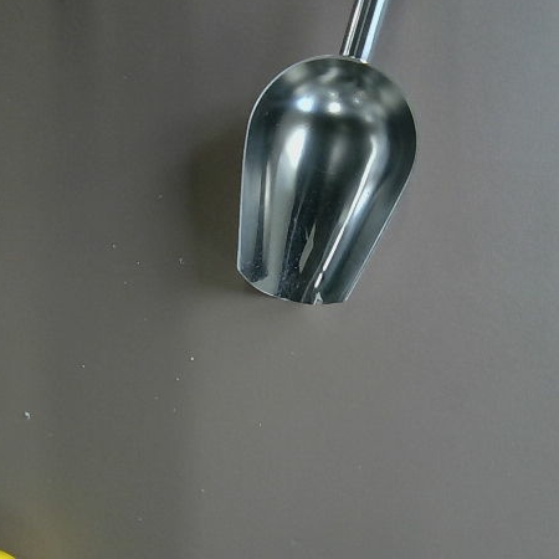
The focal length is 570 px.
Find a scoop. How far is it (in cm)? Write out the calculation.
Location: (331, 129)
Edge pixels: (248, 122), (415, 140)
Size in pixels = √((415 − 248)² + (140 − 122)²) = 168 px
Actual size ≈ 9.7 cm
Distance = focal length × actual size ÷ size in pixels = 570 × 9.7 ÷ 168 = 32.9 cm
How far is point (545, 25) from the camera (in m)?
0.366
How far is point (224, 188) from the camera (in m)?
0.370
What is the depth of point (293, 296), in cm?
36.4
